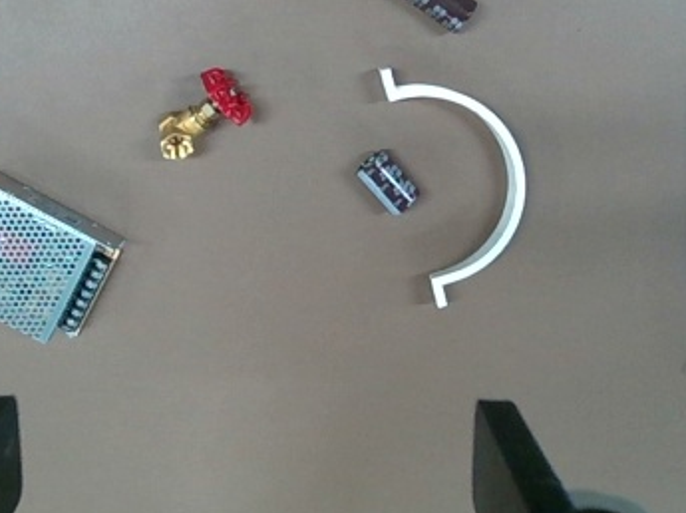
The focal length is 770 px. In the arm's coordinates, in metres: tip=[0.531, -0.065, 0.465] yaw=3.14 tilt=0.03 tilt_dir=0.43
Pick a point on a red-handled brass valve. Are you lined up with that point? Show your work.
Red-handled brass valve: pixel (229, 102)
Where the gripper would land: (296, 170)
Error right in the image ≈ -0.048 m
Error up in the image ≈ 0.059 m
Image right, in the arm's axes = (cos(yaw), sin(yaw)) = (cos(3.14), sin(3.14)) = (-1.000, 0.002)
Image up, in the arm's axes = (-sin(yaw), cos(yaw)) = (-0.002, -1.000)
Move = error right × image right + error up × image up = -0.048 × (-1.000, 0.002) + 0.059 × (-0.002, -1.000) = (0.048, -0.059) m
Goal = tip + move = (0.531, -0.065) + (0.048, -0.059) = (0.579, -0.124) m
Length of the move = √(0.048² + (-0.059)²) = 0.076 m
Lined up (within 0.02 m)? 0.076 ≥ 0.02, so no
